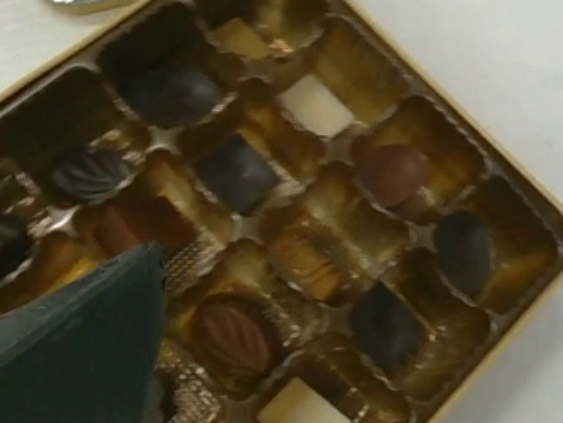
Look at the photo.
The surface at (x=485, y=141) appears at a camera distance of 0.273 m.
The surface at (x=0, y=48) is at a depth of 0.328 m.
The vector from the surface at (x=0, y=48) to the surface at (x=60, y=338) has a length of 0.255 m.
The surface at (x=464, y=254) is at a depth of 0.278 m.
